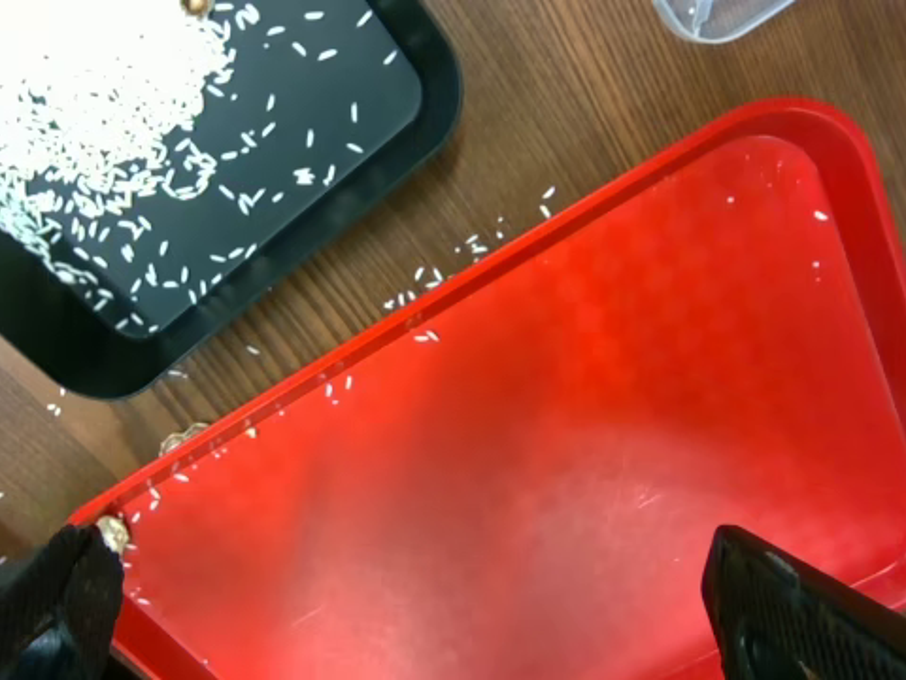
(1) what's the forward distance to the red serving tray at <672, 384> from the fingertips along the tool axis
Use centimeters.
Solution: About 18 centimeters.
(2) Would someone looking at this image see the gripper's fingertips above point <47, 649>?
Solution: Yes.
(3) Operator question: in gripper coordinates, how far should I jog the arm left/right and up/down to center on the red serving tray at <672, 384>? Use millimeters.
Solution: Right by 124 millimeters, then down by 74 millimeters.
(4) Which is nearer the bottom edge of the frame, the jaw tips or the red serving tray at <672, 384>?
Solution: The jaw tips.
